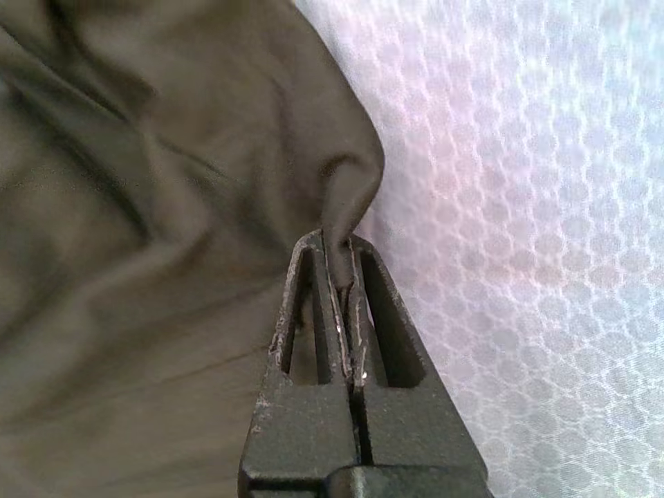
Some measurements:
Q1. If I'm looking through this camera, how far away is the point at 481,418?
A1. 13.3 cm

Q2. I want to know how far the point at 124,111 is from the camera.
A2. 12.9 cm

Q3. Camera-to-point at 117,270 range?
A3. 13.2 cm

